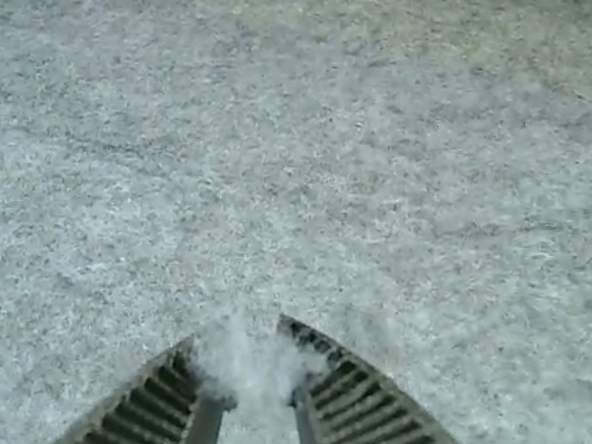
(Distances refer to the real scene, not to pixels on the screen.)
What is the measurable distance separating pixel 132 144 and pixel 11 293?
0.077 metres

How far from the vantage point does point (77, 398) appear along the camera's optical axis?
191mm

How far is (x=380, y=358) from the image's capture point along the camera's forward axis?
0.199 metres

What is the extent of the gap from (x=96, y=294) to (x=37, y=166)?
0.067 m

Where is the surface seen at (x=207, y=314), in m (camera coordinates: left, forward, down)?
(0.031, 0.207, 0.033)

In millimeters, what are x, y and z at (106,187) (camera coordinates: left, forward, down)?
(76, 235, -14)

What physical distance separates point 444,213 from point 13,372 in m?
0.166

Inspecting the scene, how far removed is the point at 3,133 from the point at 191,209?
0.303 feet

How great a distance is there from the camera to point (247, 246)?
0.726 ft

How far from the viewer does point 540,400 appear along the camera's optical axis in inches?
7.57

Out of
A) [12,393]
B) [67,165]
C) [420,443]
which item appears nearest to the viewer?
[420,443]

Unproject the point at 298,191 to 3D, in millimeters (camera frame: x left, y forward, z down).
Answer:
(-1, 235, -12)

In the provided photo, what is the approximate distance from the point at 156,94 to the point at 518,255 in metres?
0.164

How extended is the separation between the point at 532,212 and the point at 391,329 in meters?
0.075

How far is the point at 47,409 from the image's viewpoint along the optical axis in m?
0.189

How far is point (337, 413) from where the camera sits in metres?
0.102

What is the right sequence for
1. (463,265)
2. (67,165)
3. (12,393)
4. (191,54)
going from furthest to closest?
1. (191,54)
2. (67,165)
3. (463,265)
4. (12,393)

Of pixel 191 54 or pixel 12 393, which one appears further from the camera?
pixel 191 54

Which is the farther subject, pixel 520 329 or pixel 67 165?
pixel 67 165

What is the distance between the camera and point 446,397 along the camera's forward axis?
7.57 inches

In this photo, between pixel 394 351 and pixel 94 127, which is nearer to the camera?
pixel 394 351

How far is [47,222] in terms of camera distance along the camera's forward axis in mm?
227

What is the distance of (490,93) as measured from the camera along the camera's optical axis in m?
0.262
